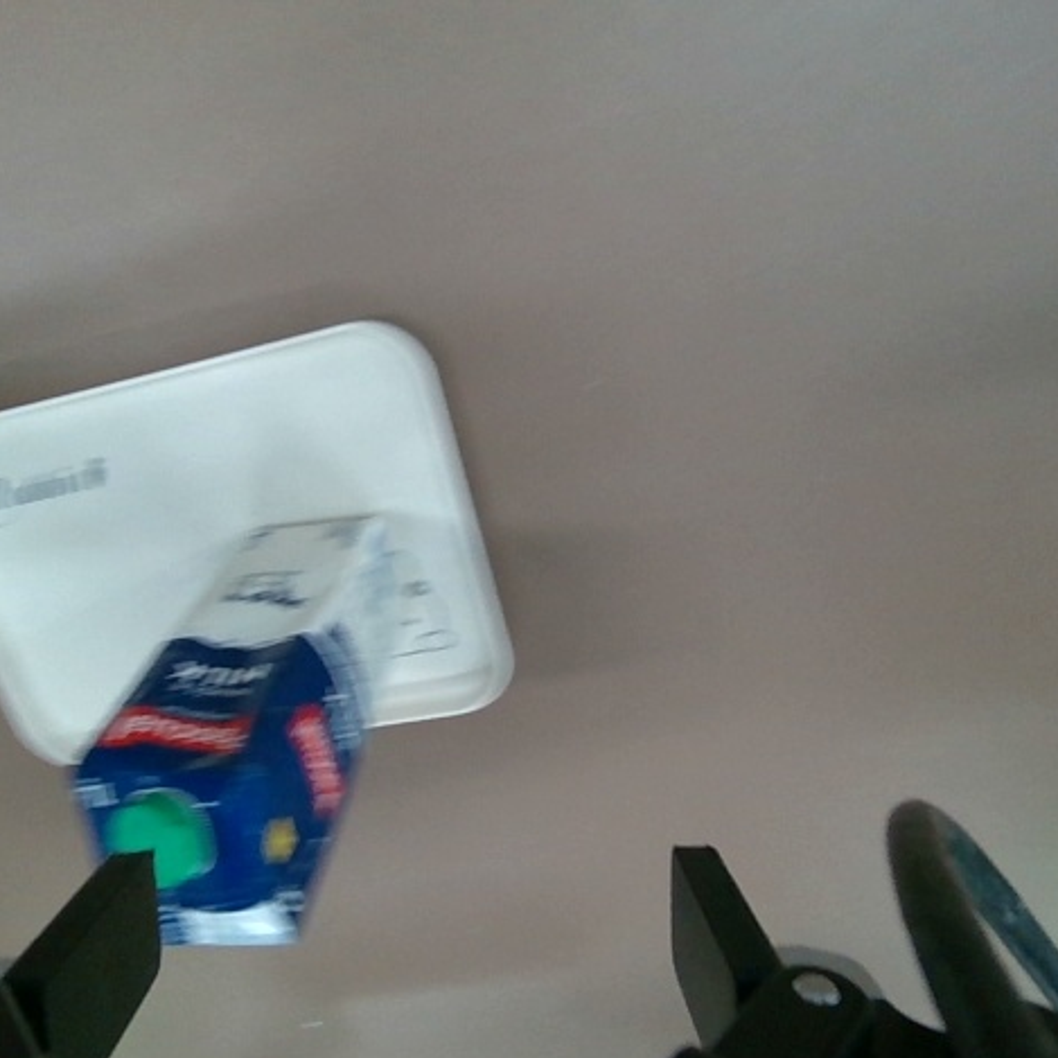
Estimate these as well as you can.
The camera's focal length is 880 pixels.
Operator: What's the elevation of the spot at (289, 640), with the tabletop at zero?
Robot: 12.7 centimeters.
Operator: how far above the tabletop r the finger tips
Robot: 28.9 centimeters.
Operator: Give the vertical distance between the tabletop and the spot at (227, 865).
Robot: 21.6 centimeters.
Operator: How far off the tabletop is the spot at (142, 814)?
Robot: 21.2 centimeters.
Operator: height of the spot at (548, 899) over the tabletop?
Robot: 0.0 centimeters.
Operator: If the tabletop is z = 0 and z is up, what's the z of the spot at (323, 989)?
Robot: 0.0 centimeters.
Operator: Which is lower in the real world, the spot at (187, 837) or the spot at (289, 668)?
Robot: The spot at (289, 668).
